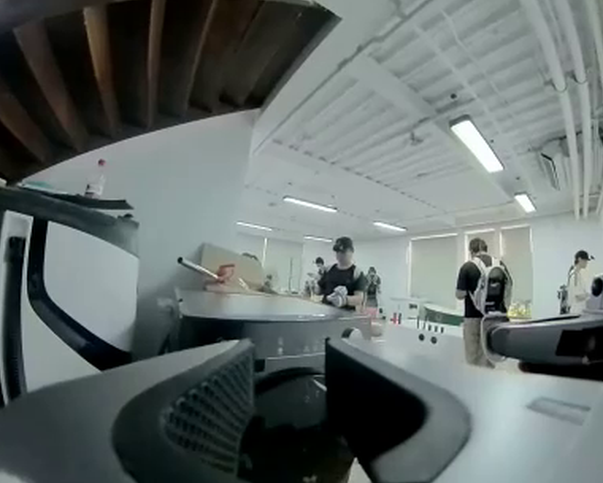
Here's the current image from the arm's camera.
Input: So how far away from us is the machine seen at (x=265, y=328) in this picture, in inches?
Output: That's 22.5 inches.
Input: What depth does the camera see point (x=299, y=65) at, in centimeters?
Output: Point (x=299, y=65) sits about 154.0 centimeters away.
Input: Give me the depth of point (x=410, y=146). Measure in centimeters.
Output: Somewhere near 291.2 centimeters.
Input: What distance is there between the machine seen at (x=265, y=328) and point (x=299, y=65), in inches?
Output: roughly 71.4 inches
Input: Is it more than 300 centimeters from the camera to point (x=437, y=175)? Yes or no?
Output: yes
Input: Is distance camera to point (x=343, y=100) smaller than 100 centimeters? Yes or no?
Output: no
